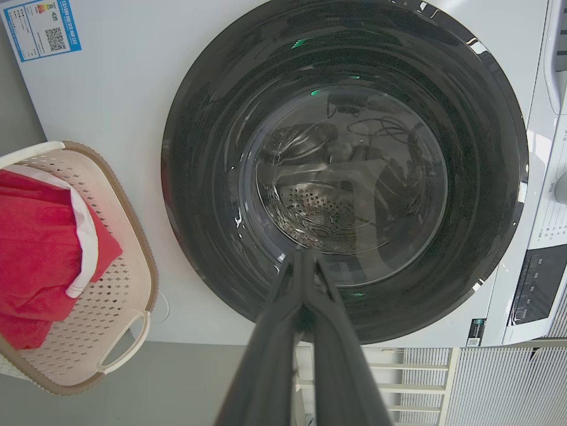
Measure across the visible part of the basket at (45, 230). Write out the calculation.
Real size ~ 23.3 cm
Edge pixels: (45, 142), (45, 389)
Size in pixels = 389 - 142 = 247 px
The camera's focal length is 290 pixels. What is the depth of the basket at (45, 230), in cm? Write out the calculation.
Distance = focal length * real size / size in pixels = 290 * 23.3 / 247 = 27.4 cm
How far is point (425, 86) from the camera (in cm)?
32.2
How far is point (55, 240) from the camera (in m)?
0.30
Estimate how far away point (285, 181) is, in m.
0.40
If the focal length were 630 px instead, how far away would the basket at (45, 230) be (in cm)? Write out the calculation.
Distance = focal length * real size / size in pixels = 630 * 23.3 / 247 = 59.4 cm
